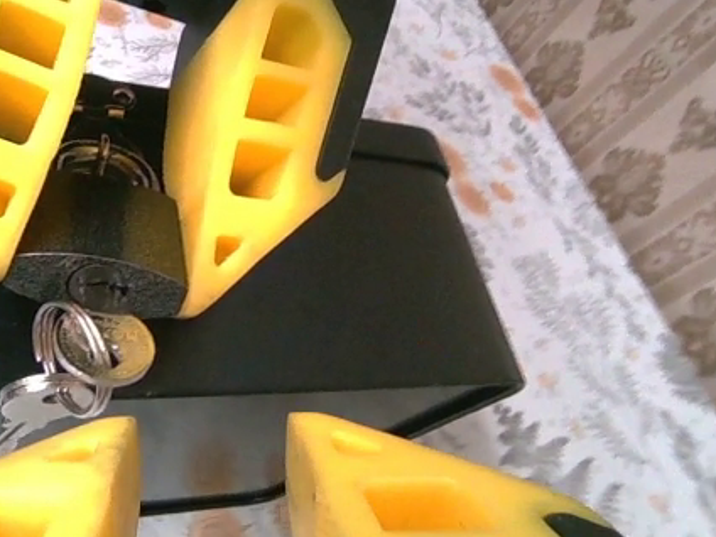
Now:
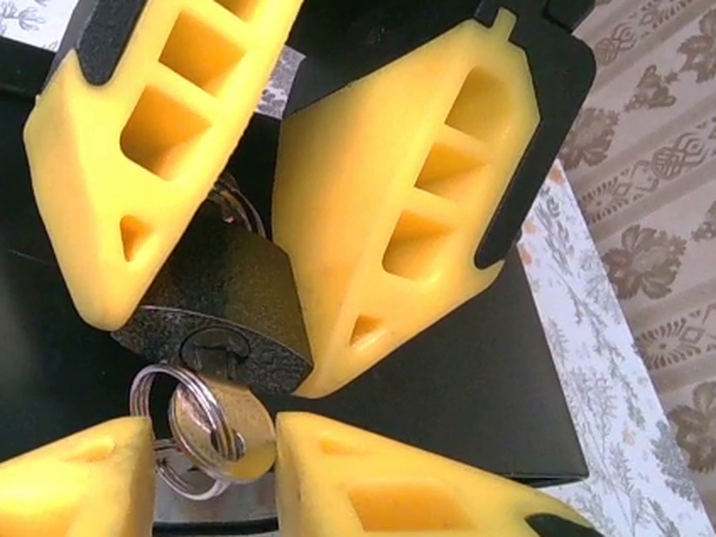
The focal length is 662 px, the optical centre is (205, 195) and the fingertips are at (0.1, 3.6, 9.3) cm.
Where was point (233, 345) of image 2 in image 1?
[116, 279]
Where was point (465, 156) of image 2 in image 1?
[292, 84]
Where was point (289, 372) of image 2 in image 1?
[167, 295]
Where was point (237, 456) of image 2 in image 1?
[113, 364]
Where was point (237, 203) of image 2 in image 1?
[134, 165]
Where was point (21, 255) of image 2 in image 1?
out of view
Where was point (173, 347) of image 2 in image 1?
[58, 287]
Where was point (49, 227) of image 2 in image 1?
out of view
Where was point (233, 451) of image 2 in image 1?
[108, 360]
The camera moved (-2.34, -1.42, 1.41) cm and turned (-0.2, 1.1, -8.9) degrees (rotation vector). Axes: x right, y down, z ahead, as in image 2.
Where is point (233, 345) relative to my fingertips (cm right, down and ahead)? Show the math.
In image 1: (116, 279)
Lens distortion: small
Corrected for the turn = (116, 279) rotated by (0.2, -1.1, 8.9) degrees = (91, 261)
Shift in x = 91 - 233 = -142 px
Pixels from centre = 91 - 205 = -114 px
Depth = (focal length * move right - pixels from centre * move ahead) / shift = (662 * (-2.34) - (-114) * 1.41) / (-142) = (-1549.08 - (-160.74)) / (-142) = -1388.34 / (-142) = 9.8 cm
Right of the camera = (x - centre x) * depth / focal length = (233 - 205) * 9.8 / 662 = 0.4 cm
Down from the camera = (y - centre y) * depth / focal length = (345 - 195) * 9.8 / 662 = 2.2 cm
Offset = (right, down, depth) - fingertips = (0.4, 2.2, 9.8) - (0.1, 3.6, 9.3) = (0.3, -1.4, 0.5) cm
Between the fingers? maybe
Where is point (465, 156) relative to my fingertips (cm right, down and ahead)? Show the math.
In image 1: (292, 84)
Lens distortion: small
Corrected for the turn = (292, 84) rotated by (0.2, -1.1, 8.9) degrees = (295, 96)
Shift in x = 295 - 465 = -170 px
Pixels from centre = 295 - 205 = 90 px
Depth = (focal length * move right - pixels from centre * move ahead) / shift = (662 * (-2.34) - 90 * 1.41) / (-170) = (-1549.08 - 126.9) / (-170) = -1675.98 / (-170) = 9.9 cm
Right of the camera = (x - centre x) * depth / focal length = (465 - 205) * 9.9 / 662 = 3.9 cm
Down from the camera = (y - centre y) * depth / focal length = (156 - 195) * 9.9 / 662 = -0.6 cm
Offset = (right, down, depth) - fingertips = (3.9, -0.6, 9.9) - (0.1, 3.6, 9.3) = (3.8, -4.2, 0.6) cm
Between the fingers? no
